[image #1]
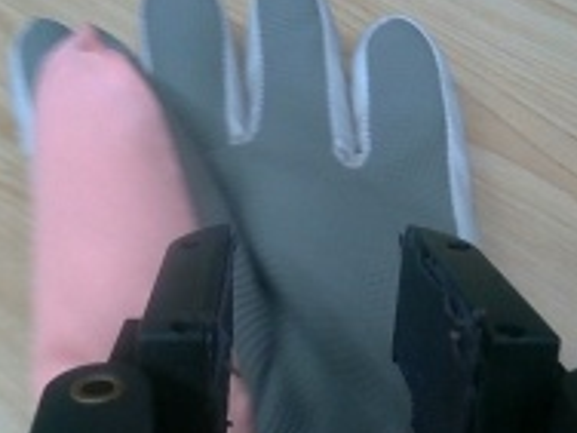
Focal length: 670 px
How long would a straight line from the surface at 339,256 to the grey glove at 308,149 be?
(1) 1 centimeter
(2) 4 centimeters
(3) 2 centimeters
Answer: 2
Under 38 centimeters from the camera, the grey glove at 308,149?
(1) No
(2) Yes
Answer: 2
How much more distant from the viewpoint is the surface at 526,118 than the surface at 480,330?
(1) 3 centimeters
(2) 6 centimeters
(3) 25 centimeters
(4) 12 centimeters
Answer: 4
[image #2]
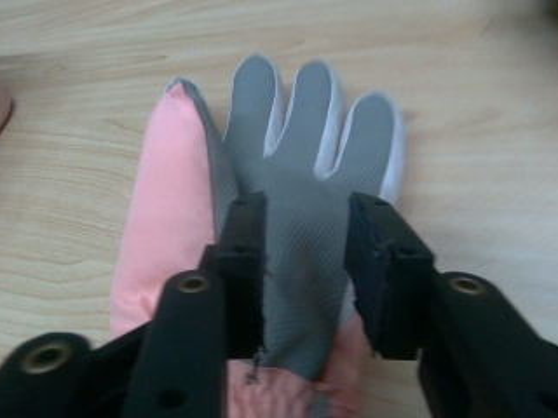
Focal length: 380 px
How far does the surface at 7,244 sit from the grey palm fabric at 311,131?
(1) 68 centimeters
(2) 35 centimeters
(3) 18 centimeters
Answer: 3
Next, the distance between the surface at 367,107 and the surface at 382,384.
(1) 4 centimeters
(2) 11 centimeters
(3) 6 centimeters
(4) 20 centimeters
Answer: 2
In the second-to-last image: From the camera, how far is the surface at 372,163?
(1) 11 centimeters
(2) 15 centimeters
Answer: 2
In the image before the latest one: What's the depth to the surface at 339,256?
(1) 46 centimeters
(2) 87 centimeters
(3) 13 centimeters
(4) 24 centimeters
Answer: 3
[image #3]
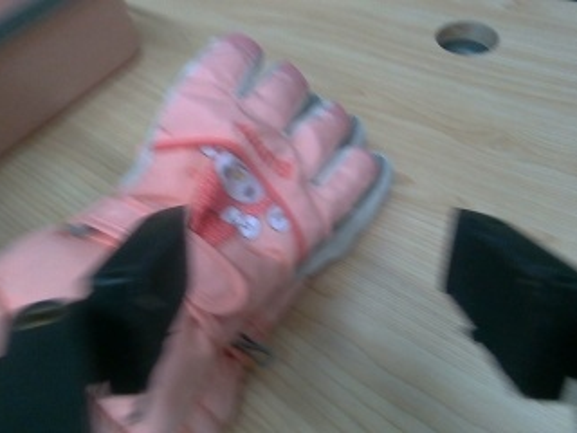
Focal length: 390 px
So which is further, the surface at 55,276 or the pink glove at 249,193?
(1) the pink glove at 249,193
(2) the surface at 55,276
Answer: 1
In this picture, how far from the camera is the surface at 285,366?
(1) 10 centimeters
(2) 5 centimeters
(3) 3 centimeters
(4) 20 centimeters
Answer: 4
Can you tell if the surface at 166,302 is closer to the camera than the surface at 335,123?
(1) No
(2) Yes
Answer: 2
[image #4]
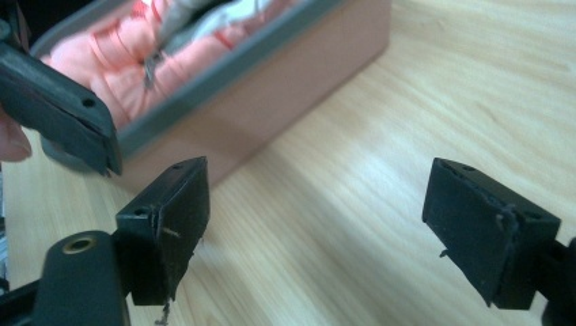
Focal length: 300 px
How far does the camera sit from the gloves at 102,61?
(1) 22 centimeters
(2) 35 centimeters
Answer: 1
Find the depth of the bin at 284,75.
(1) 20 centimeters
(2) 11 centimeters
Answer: 1
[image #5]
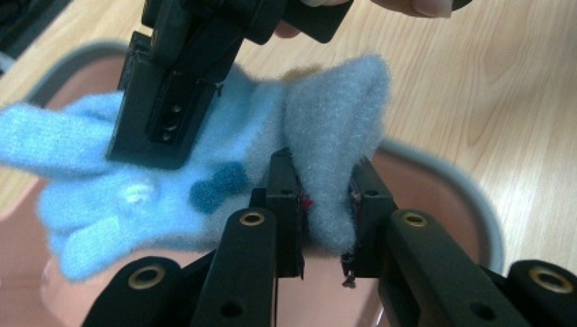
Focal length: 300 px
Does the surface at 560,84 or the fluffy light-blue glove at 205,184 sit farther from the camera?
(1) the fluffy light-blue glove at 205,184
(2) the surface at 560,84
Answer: 2
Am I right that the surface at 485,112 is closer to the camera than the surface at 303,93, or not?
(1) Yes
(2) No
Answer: 2
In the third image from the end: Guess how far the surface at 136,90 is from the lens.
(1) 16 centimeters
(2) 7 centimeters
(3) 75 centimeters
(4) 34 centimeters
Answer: 4
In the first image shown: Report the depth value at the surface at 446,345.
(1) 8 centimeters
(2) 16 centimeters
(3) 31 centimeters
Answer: 1
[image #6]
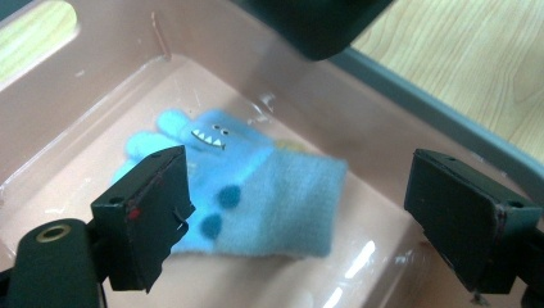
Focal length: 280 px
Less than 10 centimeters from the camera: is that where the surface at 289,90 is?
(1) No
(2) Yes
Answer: 1
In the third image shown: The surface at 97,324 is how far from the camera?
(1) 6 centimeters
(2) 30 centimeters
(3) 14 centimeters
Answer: 1
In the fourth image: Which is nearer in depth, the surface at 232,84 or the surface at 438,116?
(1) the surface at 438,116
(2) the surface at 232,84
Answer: 2
